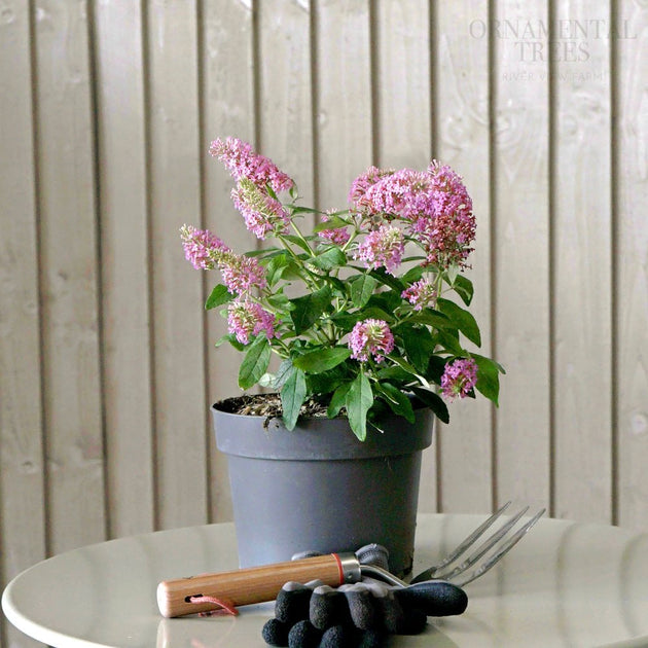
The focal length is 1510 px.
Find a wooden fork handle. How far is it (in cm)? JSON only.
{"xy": [252, 582], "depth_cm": 115.4}
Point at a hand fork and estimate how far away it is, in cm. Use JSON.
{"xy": [333, 573], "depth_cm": 115.9}
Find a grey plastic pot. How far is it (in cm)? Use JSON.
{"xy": [323, 486], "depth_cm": 123.0}
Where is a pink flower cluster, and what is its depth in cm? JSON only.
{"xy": [421, 209], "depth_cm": 120.8}
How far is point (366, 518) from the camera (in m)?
1.24
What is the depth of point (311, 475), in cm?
123.1
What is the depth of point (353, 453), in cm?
122.5
